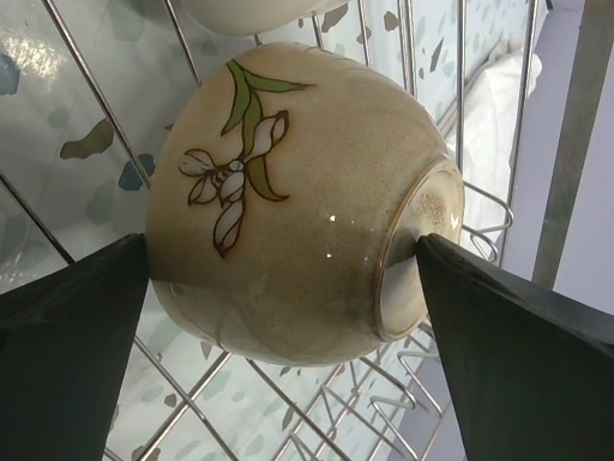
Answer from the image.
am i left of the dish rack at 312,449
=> Yes
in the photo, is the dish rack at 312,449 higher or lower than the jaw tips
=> Lower
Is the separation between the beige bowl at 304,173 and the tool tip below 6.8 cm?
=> Yes
